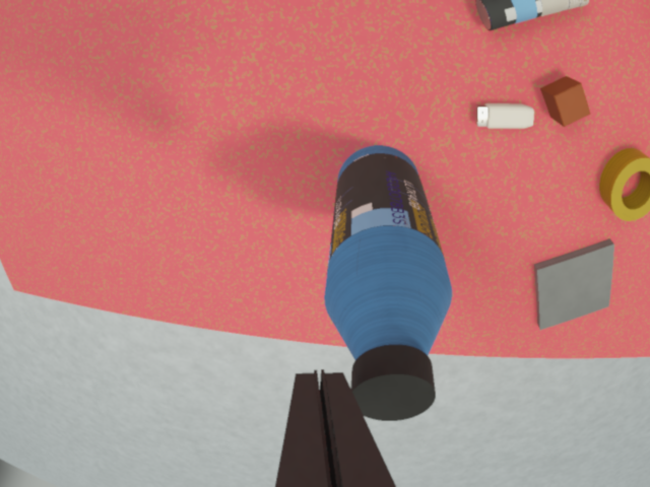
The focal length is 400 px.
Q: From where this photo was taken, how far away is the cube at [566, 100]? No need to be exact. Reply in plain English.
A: In this image, the depth of the cube at [566, 100] is roughly 20 centimeters.
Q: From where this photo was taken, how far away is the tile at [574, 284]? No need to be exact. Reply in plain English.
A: In this image, the depth of the tile at [574, 284] is roughly 29 centimeters.
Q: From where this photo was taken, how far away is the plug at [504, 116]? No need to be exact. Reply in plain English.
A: In this image, the depth of the plug at [504, 116] is roughly 22 centimeters.
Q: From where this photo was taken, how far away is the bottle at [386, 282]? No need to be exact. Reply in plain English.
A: In this image, the depth of the bottle at [386, 282] is roughly 15 centimeters.
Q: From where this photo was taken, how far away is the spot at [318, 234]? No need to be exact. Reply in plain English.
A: In this image, the depth of the spot at [318, 234] is roughly 30 centimeters.
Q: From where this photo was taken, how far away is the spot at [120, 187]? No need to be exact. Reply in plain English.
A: In this image, the depth of the spot at [120, 187] is roughly 28 centimeters.
